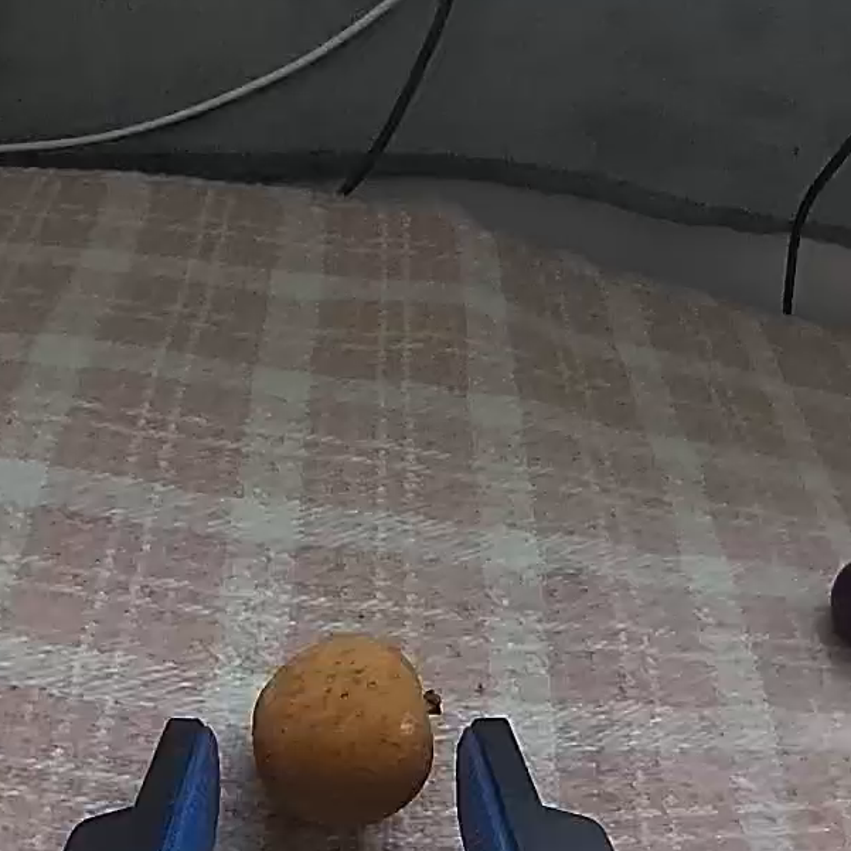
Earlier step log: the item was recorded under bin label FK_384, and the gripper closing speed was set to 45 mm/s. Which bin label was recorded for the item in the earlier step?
FK_384
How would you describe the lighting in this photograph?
The lighting is rather dim, particularly toward the top of the scene.
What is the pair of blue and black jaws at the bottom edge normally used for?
Gripping and holding objects
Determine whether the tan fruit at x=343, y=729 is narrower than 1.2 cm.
Nope.
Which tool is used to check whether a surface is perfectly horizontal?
A spirit level
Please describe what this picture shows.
A round orange-brown fruit rests between two blue and black gripper jaws on a pink and white plaid cloth, with cables and a dark grey surface behind and a dark object partly visible at the right edge.
